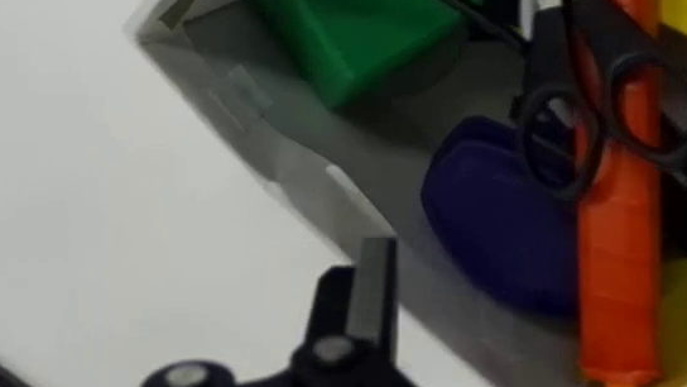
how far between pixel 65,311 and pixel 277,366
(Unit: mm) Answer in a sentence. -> Measured point to point, pixel 65,311 and pixel 277,366 are 105 millimeters apart.
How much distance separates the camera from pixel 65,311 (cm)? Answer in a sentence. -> The estimated depth of pixel 65,311 from the camera is 41.8 centimeters.
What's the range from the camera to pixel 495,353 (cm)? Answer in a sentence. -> Looking through the camera, pixel 495,353 is about 24.6 centimeters away.
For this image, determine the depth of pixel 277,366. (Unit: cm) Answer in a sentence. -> Along the camera's viewing axis, pixel 277,366 is 39.5 centimeters out.
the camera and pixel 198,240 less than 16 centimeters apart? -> No
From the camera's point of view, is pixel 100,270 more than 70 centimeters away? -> No
